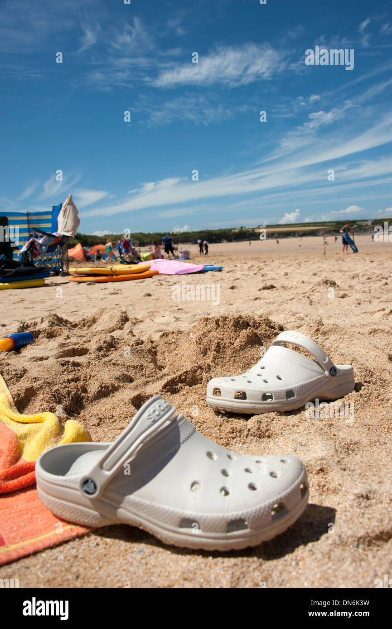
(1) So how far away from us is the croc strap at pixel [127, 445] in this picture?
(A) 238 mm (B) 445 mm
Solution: (B) 445 mm
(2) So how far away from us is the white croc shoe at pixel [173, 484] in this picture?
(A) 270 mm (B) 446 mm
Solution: (B) 446 mm
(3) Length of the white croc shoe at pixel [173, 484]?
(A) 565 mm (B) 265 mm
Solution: (B) 265 mm
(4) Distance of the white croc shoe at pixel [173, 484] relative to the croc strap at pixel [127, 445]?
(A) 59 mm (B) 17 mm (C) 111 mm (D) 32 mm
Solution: (A) 59 mm
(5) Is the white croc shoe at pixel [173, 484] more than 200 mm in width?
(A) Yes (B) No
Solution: (B) No
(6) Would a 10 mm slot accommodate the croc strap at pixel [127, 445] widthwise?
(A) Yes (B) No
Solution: (B) No
